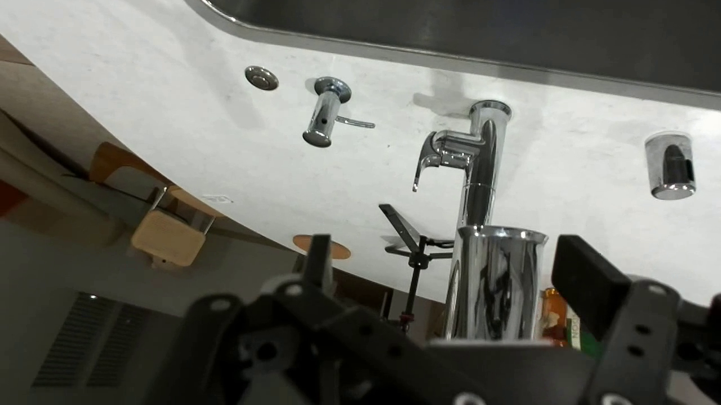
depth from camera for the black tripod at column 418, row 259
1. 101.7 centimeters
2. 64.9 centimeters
1
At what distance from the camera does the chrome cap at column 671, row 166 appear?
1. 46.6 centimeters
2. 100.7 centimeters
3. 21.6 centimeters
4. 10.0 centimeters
1
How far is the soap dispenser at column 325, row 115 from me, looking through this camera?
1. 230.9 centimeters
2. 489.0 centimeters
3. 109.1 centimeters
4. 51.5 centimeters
4
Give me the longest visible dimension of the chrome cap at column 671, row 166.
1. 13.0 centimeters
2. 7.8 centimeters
2
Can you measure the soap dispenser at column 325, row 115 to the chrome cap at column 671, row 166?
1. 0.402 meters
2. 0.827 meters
1
